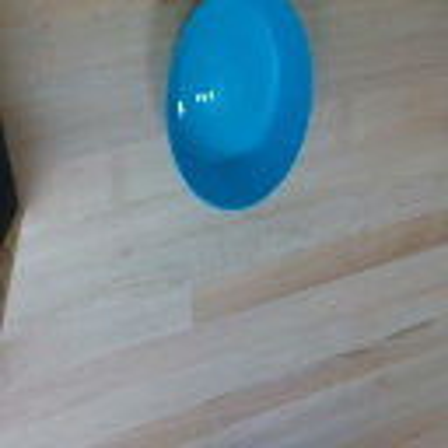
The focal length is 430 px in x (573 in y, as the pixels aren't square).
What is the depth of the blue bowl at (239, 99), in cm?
33.4
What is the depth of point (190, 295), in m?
0.380
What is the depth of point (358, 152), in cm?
38.9
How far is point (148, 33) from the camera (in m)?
0.304
